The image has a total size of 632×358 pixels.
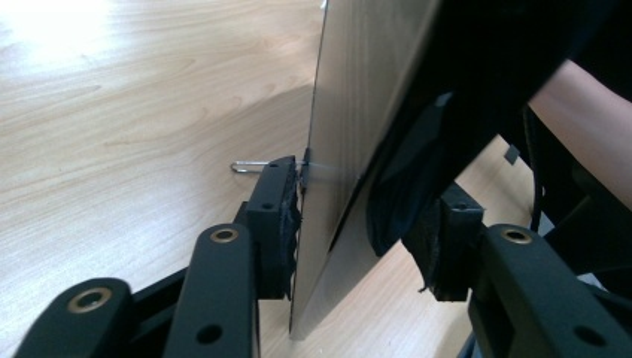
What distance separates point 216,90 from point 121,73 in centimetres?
8.9

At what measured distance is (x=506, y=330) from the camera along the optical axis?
0.07m

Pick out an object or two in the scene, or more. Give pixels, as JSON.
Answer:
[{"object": "board", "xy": [358, 112]}]

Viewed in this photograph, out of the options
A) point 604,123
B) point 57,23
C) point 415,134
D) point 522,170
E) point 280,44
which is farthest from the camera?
point 522,170

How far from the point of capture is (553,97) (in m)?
0.35

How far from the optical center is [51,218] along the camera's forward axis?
0.23 m

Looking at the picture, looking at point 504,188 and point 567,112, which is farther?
point 504,188

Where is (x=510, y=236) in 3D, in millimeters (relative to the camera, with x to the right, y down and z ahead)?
(44, 13, 73)

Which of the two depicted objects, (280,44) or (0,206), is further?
(280,44)

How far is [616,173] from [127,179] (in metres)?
0.48

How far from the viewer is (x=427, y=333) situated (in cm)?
31.7

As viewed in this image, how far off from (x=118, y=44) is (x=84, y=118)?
9.6 cm

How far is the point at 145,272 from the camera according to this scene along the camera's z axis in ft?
0.79

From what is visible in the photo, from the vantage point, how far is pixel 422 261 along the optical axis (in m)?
0.09

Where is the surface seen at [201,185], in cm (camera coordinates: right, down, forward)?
(-10.2, 0.6, 29.1)

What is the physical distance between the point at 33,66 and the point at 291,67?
0.26 meters

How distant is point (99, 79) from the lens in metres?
0.30

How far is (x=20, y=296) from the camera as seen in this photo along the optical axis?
0.21 meters
